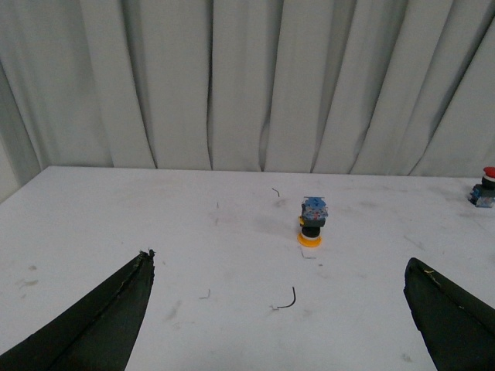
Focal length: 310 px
- can u tell if the yellow button at 312,223 is left or right of gripper
- Right.
- How far forward is the yellow button at 312,223, measured from the fingertips along where the gripper points (mm)?
- 304 mm.
